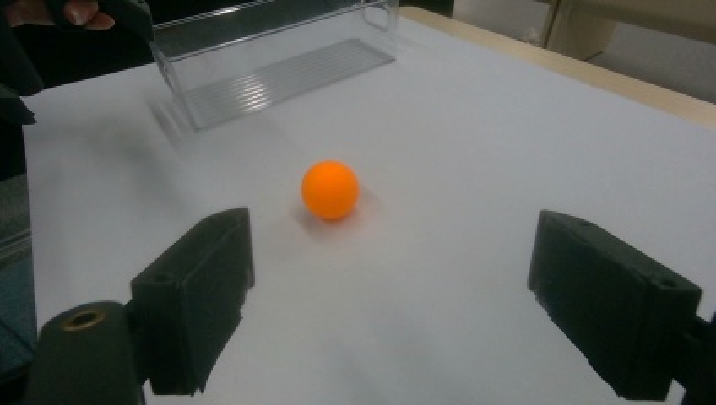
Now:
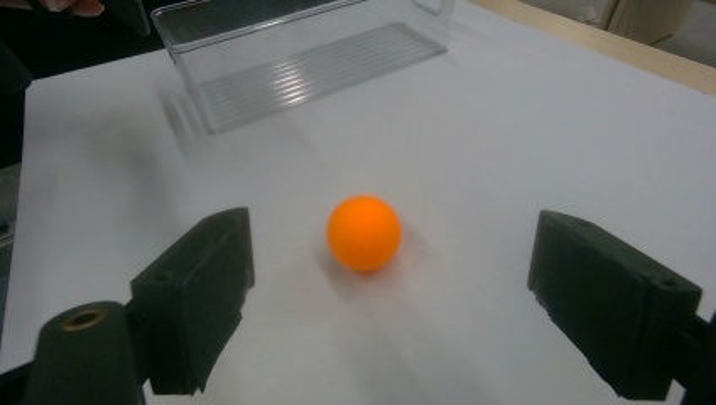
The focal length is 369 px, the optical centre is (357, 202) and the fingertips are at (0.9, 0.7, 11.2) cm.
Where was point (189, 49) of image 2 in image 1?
[181, 58]
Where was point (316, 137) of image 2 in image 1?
[287, 129]
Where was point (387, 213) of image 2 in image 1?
[347, 174]
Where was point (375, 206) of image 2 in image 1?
[338, 168]
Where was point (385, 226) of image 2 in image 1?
[346, 184]
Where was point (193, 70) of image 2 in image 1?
[182, 77]
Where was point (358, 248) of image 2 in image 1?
[326, 199]
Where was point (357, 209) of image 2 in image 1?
[324, 171]
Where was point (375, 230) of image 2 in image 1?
[338, 186]
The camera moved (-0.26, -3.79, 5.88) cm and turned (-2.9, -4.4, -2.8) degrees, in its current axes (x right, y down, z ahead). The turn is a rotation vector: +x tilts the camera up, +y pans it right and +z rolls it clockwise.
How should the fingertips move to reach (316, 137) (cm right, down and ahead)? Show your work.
In image 1: (287, 129)
Lens distortion: small
With the camera's turn undone = (287, 129) rotated by (2.9, 4.4, 2.8) degrees = (319, 108)
Parallax in y = 108 − 137 = -29 px
Pixels from centre = 108 − 202 = -94 px
Depth = (focal length × move down − pixels from centre × move ahead) / parallax = (369 × (-3.79) − (-94) × 5.88) / (-29) = (-1398.51 − (-552.72)) / (-29) = -845.79 / (-29) = 29.2 cm
Right of the camera = (x − centre x) × depth / focal length = (316 − 357) × 29.2 / 369 = -3.2 cm
Down from the camera = (y − centre y) × depth / focal length = (137 − 202) × 29.2 / 369 = -5.1 cm
Offset = (right, down, depth) − fingertips = (-3.2, -5.1, 29.2) − (0.9, 0.7, 11.2) = (-4.1, -5.8, 18.0) cm
Between the fingers? no
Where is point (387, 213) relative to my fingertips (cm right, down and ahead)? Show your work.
In image 1: (347, 174)
Lens distortion: small
With the camera's turn undone = (347, 174) rotated by (2.9, 4.4, 2.8) degrees = (377, 155)
Parallax in y = 155 − 213 = -58 px
Pixels from centre = 155 − 202 = -47 px
Depth = (focal length × move down − pixels from centre × move ahead) / parallax = (369 × (-3.79) − (-47) × 5.88) / (-58) = (-1398.51 − (-276.36)) / (-58) = -1122.15 / (-58) = 19.3 cm
Right of the camera = (x − centre x) × depth / focal length = (387 − 357) × 19.3 / 369 = 1.6 cm
Down from the camera = (y − centre y) × depth / focal length = (213 − 202) × 19.3 / 369 = 0.6 cm
Offset = (right, down, depth) − fingertips = (1.6, 0.6, 19.3) − (0.9, 0.7, 11.2) = (0.7, -0.1, 8.1) cm
Between the fingers? no
